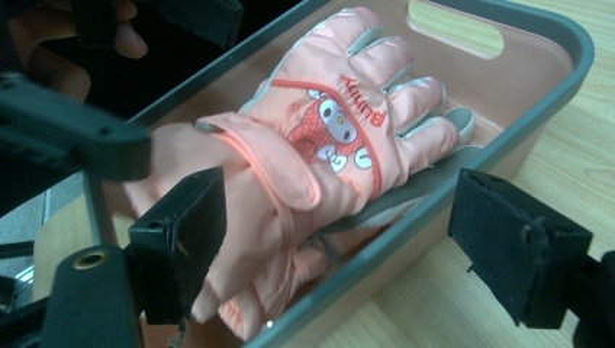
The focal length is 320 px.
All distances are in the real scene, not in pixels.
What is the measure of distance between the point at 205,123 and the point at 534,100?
197 mm

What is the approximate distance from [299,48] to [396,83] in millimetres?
61

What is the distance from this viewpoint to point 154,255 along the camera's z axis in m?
0.063

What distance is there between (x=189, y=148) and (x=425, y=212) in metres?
0.102

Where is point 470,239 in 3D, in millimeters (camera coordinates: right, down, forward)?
(44, 18, 85)

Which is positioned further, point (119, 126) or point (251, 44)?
point (251, 44)

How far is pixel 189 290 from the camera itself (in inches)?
2.75

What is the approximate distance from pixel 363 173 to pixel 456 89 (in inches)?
5.61

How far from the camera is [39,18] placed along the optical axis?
140mm

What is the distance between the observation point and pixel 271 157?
0.137 m

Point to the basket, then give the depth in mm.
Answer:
[572, 65], 155 mm

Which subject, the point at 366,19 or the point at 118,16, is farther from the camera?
the point at 366,19

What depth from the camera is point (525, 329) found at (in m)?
0.167

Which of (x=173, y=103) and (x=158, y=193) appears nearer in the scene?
(x=158, y=193)

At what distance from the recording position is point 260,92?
0.572ft

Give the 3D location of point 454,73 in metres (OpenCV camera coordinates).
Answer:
(0.112, -0.076, 0.238)

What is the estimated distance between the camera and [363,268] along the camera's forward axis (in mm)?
126

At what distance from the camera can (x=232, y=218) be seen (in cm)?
12.3
